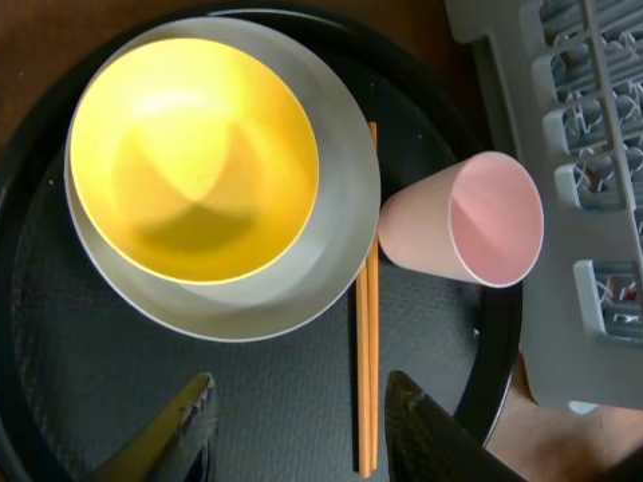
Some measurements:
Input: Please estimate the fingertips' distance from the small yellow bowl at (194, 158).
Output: 7.6 in
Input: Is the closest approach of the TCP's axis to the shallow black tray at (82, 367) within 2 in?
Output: Nope
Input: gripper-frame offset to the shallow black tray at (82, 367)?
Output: Left: 4.6 in; down: 3.5 in; forward: 4.2 in
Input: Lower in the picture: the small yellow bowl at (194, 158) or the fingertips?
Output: The fingertips
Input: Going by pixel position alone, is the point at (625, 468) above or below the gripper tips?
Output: Below
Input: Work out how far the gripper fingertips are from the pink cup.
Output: 8.8 in
